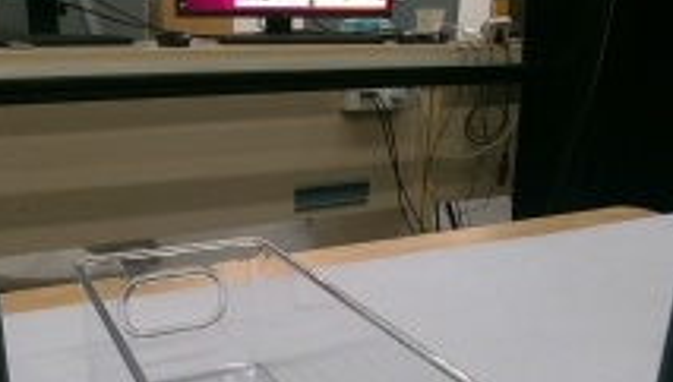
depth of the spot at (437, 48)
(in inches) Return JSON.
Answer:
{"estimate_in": 71.0}
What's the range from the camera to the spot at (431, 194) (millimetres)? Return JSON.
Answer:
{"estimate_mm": 1888}
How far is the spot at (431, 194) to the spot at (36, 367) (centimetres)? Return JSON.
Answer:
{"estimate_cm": 158.9}
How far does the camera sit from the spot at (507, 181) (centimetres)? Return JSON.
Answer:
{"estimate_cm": 200.1}
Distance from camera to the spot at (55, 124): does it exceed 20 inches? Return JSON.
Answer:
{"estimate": true}
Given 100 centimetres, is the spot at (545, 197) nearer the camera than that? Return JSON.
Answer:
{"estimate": false}
